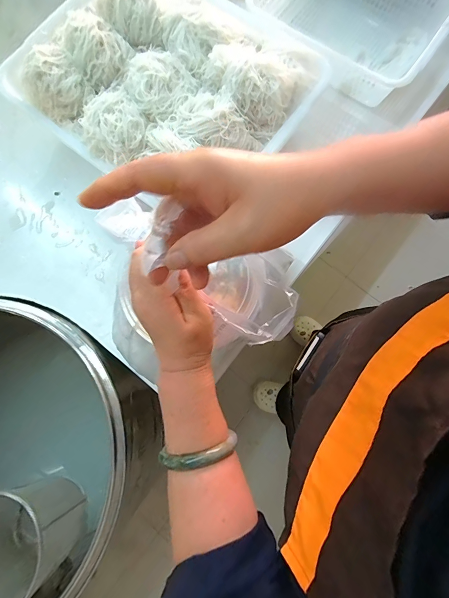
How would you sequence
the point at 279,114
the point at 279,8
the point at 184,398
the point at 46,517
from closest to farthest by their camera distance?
the point at 184,398, the point at 279,114, the point at 46,517, the point at 279,8

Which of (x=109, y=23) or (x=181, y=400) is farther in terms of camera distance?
(x=109, y=23)

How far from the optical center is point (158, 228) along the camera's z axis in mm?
215

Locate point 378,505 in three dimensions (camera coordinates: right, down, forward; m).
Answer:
(0.087, 0.114, 0.183)

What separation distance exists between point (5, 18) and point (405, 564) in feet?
9.230

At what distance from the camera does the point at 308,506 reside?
231 mm

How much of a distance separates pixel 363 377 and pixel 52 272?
608 mm

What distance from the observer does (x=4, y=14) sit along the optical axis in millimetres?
1844

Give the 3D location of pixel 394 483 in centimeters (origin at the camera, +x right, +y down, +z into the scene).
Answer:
(9.4, 10.0, 17.8)

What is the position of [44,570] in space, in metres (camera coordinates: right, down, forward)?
(-0.275, 0.420, 0.566)

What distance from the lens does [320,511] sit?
22.0 centimetres

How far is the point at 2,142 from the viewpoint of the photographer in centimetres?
69.0

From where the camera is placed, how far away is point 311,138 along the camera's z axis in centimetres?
66.1

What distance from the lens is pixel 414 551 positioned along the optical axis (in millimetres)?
158

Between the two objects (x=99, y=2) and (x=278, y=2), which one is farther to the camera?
(x=278, y=2)

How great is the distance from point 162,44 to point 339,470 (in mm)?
657

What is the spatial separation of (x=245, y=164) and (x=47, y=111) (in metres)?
0.537

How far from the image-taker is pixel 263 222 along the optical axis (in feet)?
0.581

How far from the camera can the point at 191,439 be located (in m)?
0.294

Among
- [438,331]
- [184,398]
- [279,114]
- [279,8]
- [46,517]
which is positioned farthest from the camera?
[279,8]

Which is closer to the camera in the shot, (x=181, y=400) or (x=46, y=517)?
(x=181, y=400)

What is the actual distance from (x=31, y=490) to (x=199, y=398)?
1.590 feet

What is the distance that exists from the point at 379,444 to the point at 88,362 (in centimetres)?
48.0
